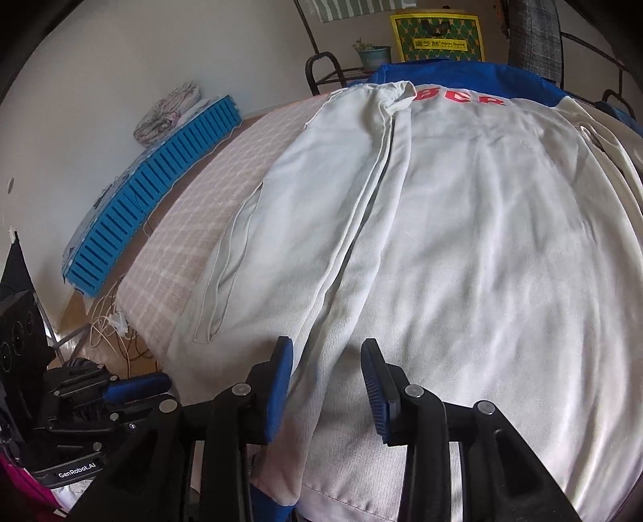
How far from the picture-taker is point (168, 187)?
53.32 inches

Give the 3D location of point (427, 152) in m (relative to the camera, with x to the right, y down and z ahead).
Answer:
(0.100, -0.122, 0.203)

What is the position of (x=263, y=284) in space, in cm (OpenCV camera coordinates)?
(-4.0, 0.4, 15.8)

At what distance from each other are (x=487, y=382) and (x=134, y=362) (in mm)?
957

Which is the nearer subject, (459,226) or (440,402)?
(440,402)

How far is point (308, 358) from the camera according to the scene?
5.09 inches

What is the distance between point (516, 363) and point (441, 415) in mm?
72

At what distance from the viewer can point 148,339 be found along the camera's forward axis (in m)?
0.219

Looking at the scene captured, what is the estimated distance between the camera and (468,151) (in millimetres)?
188

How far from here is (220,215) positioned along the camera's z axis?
29.1cm

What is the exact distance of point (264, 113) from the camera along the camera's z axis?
1.587 m

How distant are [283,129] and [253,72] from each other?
153.2 cm

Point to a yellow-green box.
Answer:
(435, 38)

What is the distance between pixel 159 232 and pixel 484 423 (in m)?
0.513

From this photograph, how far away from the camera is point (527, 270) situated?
117mm

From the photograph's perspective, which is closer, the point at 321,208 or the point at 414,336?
the point at 414,336

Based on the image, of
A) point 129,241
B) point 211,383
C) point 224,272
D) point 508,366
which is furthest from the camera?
point 129,241

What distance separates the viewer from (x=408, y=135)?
0.210 metres
